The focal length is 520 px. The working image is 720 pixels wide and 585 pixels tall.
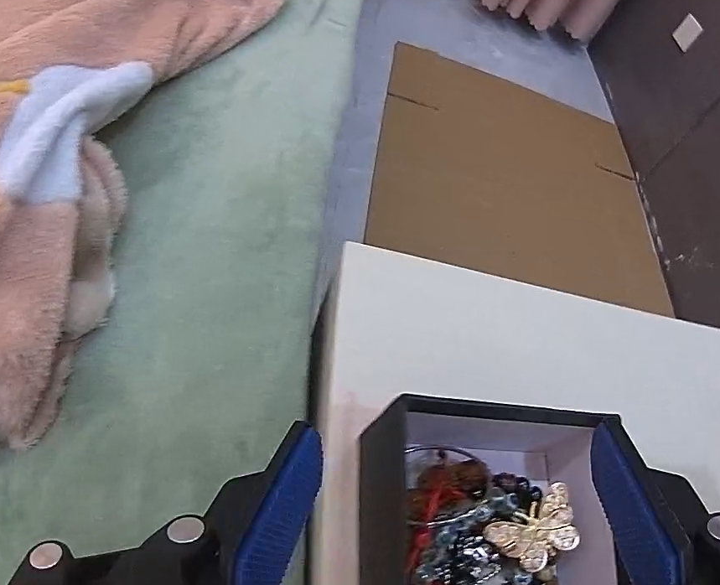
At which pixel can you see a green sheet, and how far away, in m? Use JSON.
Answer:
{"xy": [220, 230], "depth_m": 0.275}

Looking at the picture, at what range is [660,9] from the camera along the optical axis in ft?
3.821

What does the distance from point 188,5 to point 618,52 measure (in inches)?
59.48

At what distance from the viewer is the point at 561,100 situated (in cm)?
131.6

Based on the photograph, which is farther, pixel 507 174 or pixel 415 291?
pixel 507 174

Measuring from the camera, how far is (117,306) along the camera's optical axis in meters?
0.236

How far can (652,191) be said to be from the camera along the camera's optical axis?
3.724 feet

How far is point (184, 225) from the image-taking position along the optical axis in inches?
10.61

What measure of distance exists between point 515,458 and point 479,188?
2.805ft

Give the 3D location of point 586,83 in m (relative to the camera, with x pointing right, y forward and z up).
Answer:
(0.693, 1.424, 0.673)

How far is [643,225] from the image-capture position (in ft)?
3.681

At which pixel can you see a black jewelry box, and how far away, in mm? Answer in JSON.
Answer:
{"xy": [387, 566], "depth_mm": 166}

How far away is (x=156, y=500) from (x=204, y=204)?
0.526 feet

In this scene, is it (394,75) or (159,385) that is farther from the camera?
(394,75)

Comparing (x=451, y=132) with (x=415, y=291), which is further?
(x=451, y=132)

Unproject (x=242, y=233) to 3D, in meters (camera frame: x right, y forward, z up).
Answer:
(-0.065, 0.279, 0.032)

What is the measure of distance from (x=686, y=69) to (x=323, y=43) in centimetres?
113.0

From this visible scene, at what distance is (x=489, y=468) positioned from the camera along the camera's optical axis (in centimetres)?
23.4

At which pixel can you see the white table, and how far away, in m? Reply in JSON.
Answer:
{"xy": [538, 339], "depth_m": 0.290}

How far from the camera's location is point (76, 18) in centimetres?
23.2
